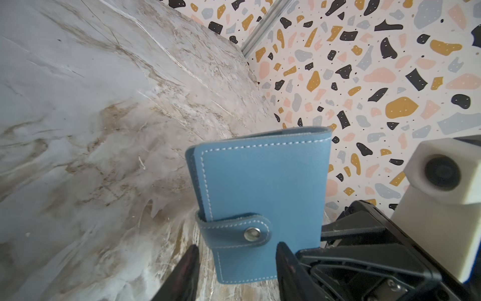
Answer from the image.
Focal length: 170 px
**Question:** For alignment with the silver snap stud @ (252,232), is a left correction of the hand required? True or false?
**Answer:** false

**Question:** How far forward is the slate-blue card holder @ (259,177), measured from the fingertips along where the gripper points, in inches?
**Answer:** roughly 0.7 in

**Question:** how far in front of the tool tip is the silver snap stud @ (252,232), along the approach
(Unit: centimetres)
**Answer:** roughly 1.0 cm

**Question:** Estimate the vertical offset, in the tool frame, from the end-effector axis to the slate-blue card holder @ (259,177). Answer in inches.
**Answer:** up: 1.5 in

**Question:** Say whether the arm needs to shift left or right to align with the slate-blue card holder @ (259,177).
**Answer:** right

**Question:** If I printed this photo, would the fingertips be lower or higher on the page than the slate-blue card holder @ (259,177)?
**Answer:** lower

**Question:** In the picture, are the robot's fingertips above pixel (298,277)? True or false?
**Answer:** true

